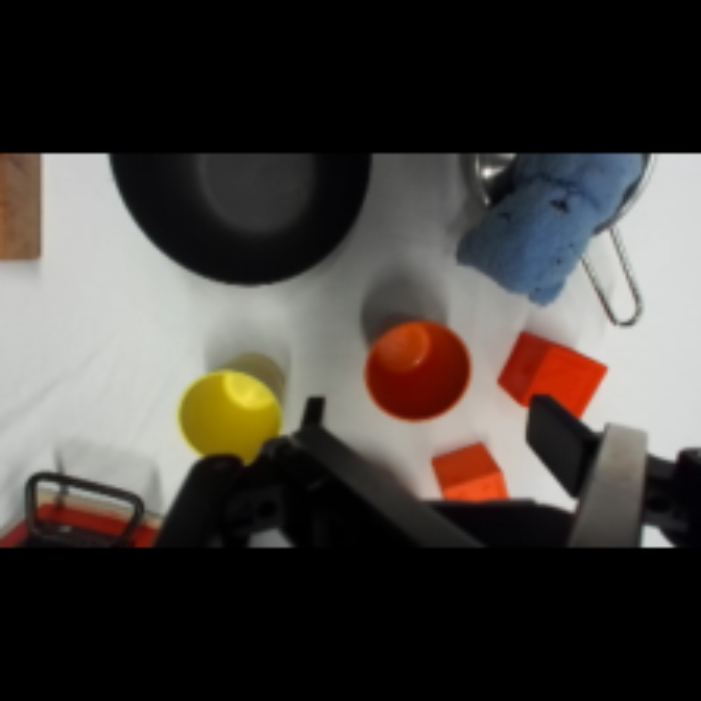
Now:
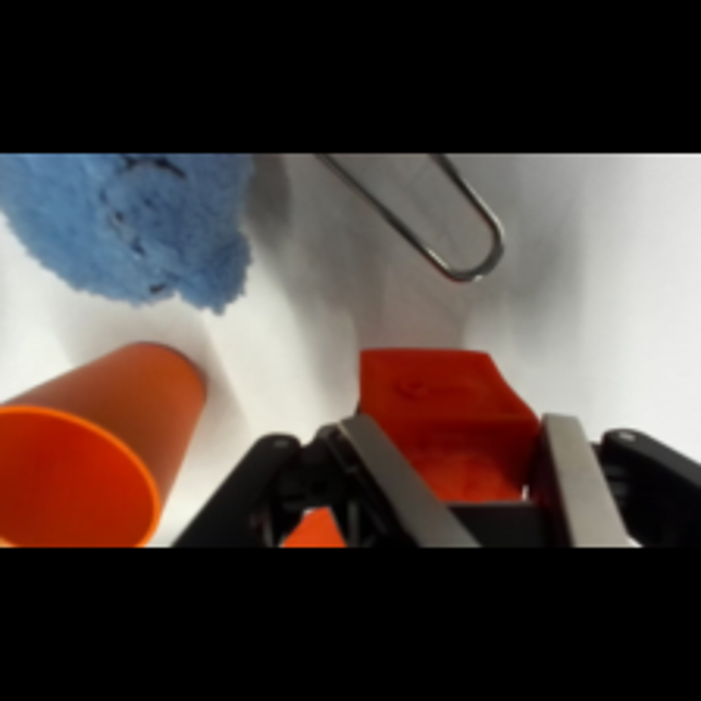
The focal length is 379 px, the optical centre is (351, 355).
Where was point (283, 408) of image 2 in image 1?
hidden
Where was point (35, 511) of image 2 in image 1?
[372, 385]
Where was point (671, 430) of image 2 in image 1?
[664, 441]
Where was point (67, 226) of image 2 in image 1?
[531, 260]
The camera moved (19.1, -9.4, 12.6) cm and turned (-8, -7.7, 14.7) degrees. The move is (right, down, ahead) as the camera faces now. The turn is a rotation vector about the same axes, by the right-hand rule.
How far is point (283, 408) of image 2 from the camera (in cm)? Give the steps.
Match in image 1: hidden, so can't triangulate
Estimated depth ~ 21.2 cm
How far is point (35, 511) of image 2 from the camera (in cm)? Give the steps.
Match in image 1: (372, 385)
Lens distortion: small
Corrected for the turn = (372, 385) rotated by (8, 7.7, -14.7) degrees = (424, 320)
Shift in x = 424 - 35 = 389 px
Pixels from centre = 424 - 351 = 73 px
Depth = (focal length * move right - pixels from centre * move ahead) / shift = (379 * 19.1 - 73 * 12.6) / 389 = (7238.9 - 919.8) / 389 = 6319.1 / 389 = 16.2 cm
